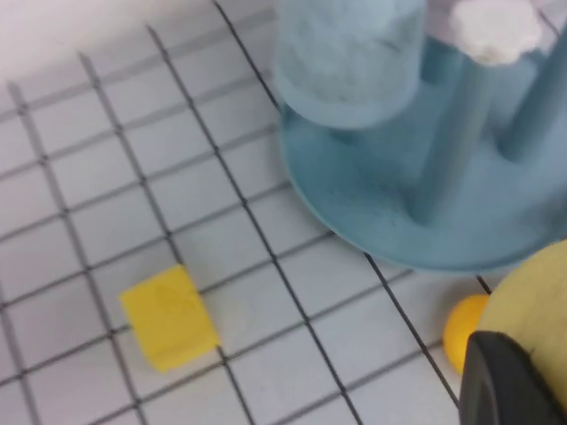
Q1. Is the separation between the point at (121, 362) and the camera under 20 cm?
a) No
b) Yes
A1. a) No

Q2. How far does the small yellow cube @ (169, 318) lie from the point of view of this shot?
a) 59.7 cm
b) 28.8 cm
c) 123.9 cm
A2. b) 28.8 cm

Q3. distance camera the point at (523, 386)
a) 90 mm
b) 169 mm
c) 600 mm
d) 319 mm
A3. a) 90 mm

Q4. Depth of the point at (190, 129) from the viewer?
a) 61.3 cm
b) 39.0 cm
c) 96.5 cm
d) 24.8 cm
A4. b) 39.0 cm

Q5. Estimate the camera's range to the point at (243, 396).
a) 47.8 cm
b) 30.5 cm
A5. b) 30.5 cm

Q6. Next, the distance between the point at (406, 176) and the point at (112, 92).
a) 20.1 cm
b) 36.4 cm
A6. a) 20.1 cm

